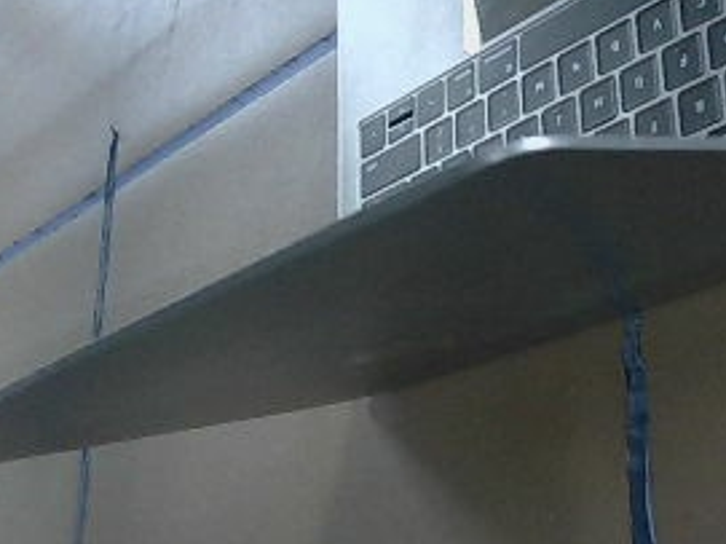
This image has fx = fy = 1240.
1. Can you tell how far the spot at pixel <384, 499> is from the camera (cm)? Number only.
49.0
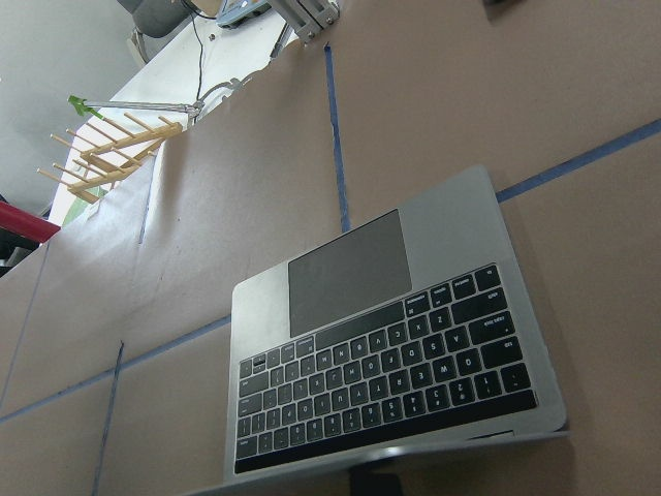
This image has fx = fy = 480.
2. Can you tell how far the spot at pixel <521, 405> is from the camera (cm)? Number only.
30.1
